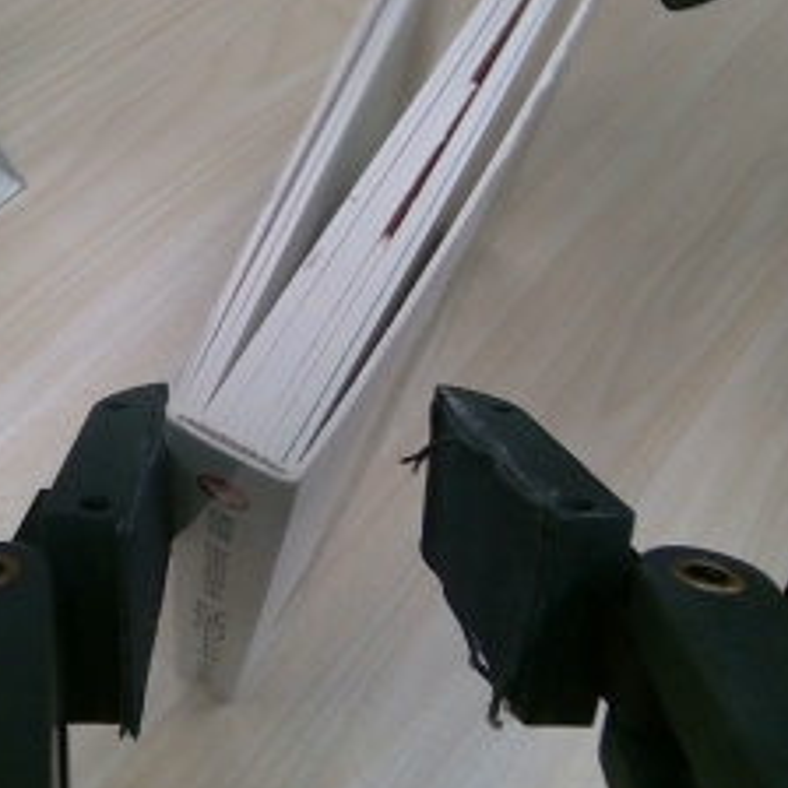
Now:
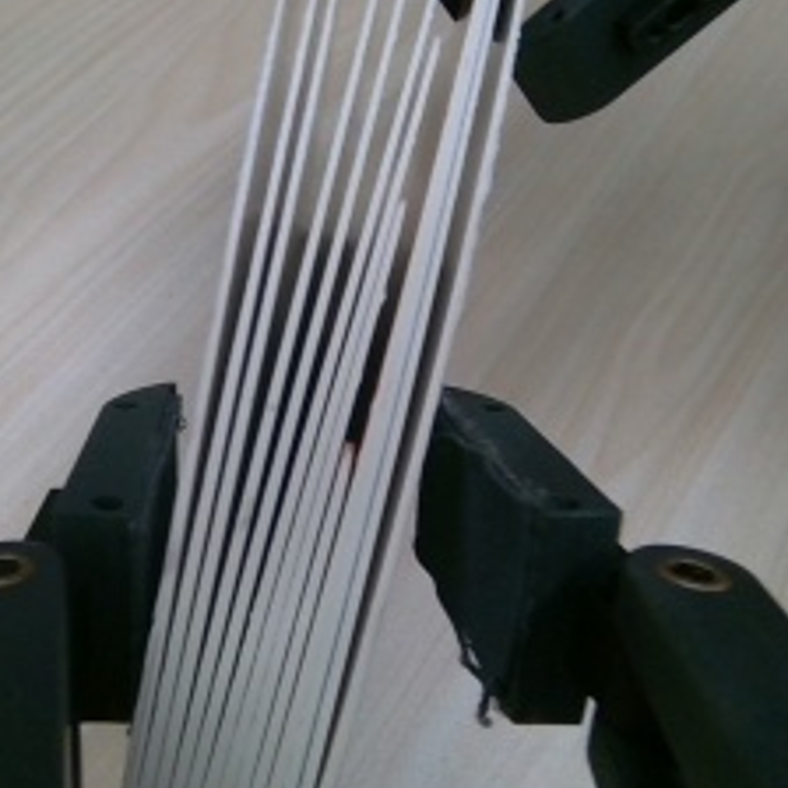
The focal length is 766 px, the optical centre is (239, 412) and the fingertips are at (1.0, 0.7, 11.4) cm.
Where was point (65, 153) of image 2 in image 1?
[132, 104]
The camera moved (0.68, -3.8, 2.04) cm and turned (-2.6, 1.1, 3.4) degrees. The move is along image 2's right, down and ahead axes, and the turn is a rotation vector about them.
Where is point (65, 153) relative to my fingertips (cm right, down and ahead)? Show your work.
Match in image 1: (132, 104)
Lens distortion: small
With the camera's turn undone = (132, 104) rotated by (2.6, -1.1, -3.4) degrees = (95, 69)
Shift in y = 69 − 153 = -84 px
Pixels from centre = 69 − 412 = -343 px
Depth = (focal length × move down − pixels from centre × move ahead) ÷ shift = (766 × (-3.8) − (-343) × 2.04) ÷ (-84) = (-2910.8 − (-699.72)) ÷ (-84) = -2211.08 ÷ (-84) = 26.3 cm
Right of the camera = (x − centre x) × depth ÷ focal length = (65 − 239) × 26.3 ÷ 766 = -6.0 cm
Down from the camera = (y − centre y) × depth ÷ focal length = (153 − 412) × 26.3 ÷ 766 = -8.9 cm
From the fingertips = (right, down, depth) − fingertips = (-6.0, -8.9, 26.3) − (1.0, 0.7, 11.4) = (-7.0, -9.6, 14.9) cm
Would the fingertips close on that exact spot? no
